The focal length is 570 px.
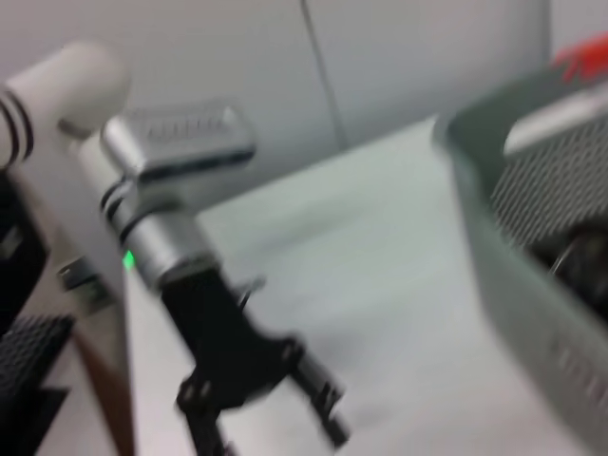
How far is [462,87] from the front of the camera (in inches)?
30.39

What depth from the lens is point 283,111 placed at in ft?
2.365

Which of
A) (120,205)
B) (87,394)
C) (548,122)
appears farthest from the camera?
(87,394)

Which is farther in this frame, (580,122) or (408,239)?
(408,239)

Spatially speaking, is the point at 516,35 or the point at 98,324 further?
the point at 98,324

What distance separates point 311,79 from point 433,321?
34.6 cm

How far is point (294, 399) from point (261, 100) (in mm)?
373

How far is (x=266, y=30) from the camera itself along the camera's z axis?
25.59 inches

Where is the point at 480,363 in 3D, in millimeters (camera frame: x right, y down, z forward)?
(137, 106, 466)

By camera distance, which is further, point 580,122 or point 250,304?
point 250,304

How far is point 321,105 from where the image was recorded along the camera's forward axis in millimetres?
731

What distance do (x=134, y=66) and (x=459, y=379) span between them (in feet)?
1.534

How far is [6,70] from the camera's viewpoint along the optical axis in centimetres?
61.2

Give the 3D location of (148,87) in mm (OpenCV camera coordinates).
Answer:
(-183, -164, 658)

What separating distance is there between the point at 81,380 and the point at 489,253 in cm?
73.5

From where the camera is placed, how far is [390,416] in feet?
1.489

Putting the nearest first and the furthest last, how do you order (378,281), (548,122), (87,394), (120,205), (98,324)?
(120,205)
(378,281)
(548,122)
(87,394)
(98,324)

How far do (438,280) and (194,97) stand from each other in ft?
1.163

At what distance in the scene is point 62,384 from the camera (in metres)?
0.883

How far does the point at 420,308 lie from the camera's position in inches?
20.69

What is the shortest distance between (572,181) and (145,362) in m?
0.423

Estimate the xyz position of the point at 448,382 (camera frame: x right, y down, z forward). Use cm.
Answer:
(11.1, 12.0, 46.2)

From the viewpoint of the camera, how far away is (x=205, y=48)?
2.116 ft
